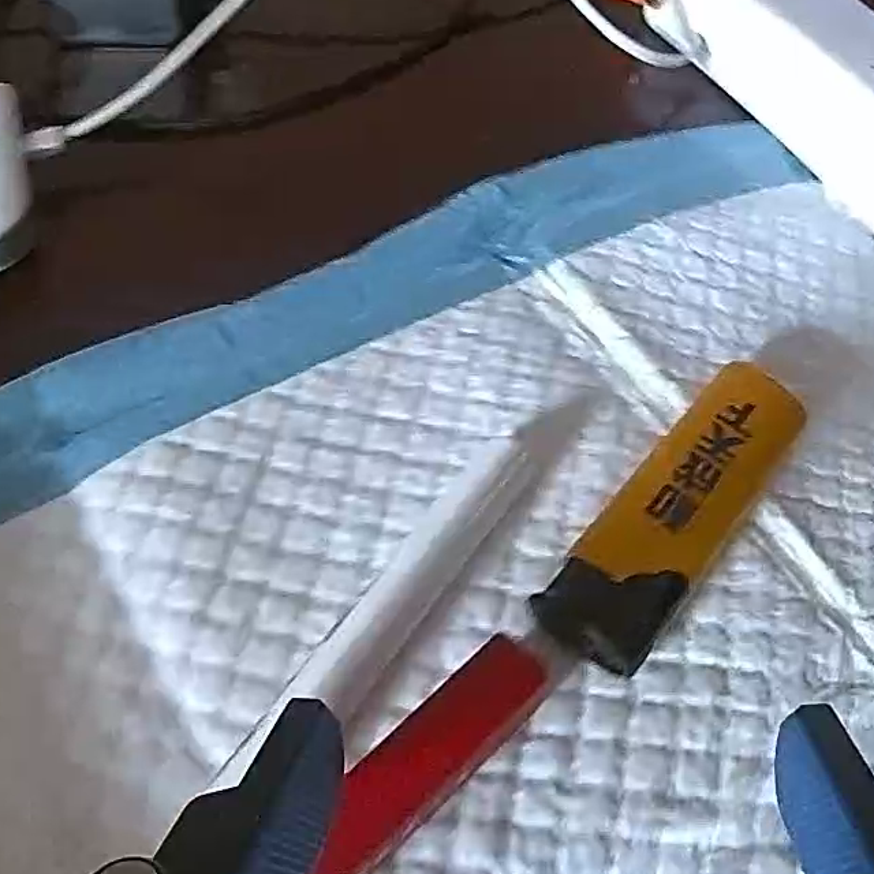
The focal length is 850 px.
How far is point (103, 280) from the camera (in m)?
0.190
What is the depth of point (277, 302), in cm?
19.0
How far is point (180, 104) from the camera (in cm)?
23.4
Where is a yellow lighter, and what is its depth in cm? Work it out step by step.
Location: (638, 560)
Edge pixels: (628, 480), (718, 552)
Apparent size = √((718 - 628)² + (552 - 480)²) = 115 px
Physical size ≈ 2.2 cm
Distance from the camera = focal length · physical size / apparent size = 850 · 2.2 / 115 = 16.3 cm
